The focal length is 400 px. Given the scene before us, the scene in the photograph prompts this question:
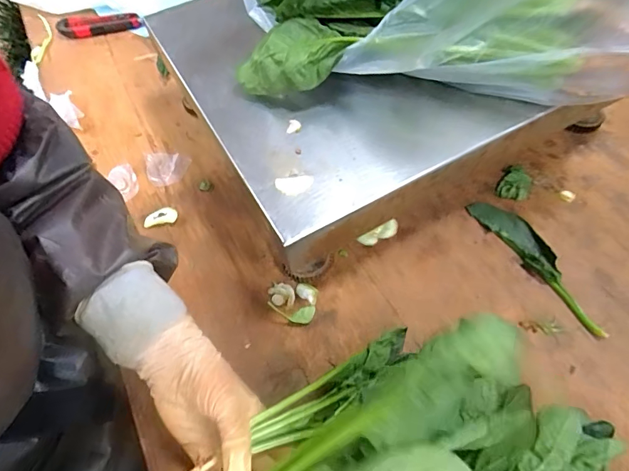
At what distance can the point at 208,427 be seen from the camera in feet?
1.002

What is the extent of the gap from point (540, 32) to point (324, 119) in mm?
200

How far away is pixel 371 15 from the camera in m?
0.377

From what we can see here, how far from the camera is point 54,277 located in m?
0.273

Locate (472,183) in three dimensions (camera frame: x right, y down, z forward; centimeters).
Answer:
(19.7, -6.5, 50.4)

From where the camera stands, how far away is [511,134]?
382 mm

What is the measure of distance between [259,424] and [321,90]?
12.01 inches

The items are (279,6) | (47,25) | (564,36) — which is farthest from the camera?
(47,25)

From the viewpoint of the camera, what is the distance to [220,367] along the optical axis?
29.8 centimetres

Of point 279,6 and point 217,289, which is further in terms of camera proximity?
point 217,289

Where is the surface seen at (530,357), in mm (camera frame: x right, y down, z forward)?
(213, 120, 396)

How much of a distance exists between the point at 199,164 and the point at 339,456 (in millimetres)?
404

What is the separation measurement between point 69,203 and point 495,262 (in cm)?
41.2

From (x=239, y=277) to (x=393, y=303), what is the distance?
17.3cm

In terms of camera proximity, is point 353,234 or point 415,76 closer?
point 353,234

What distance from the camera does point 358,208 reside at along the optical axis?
33.7 centimetres

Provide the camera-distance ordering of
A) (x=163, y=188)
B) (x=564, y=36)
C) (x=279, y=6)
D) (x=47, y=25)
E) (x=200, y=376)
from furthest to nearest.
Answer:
(x=47, y=25) → (x=163, y=188) → (x=279, y=6) → (x=564, y=36) → (x=200, y=376)

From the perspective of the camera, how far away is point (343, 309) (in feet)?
1.400

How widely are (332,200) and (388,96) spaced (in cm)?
14.4

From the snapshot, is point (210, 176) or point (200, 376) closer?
point (200, 376)

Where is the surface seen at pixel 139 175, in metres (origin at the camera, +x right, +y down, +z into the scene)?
(-0.231, -0.079, 0.532)

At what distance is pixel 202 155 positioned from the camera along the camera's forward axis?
0.553m

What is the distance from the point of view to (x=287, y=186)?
0.349 m
